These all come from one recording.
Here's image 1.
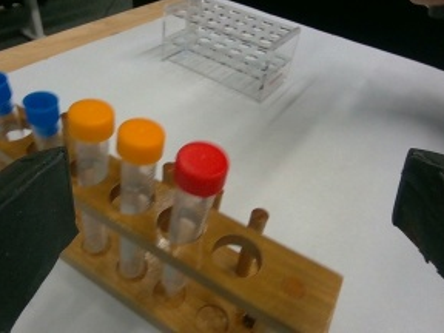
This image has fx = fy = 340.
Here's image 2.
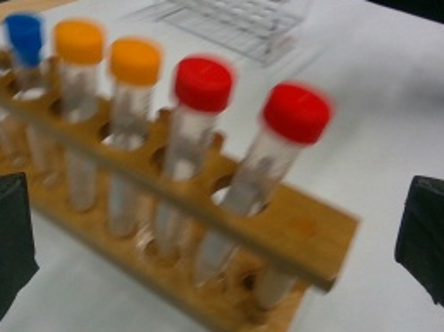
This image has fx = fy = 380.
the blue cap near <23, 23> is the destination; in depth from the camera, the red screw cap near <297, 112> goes farther
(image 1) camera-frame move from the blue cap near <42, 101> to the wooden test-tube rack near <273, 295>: 10.8cm right, 8.4cm down and 2.7cm back
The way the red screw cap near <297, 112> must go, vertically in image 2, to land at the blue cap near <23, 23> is up.
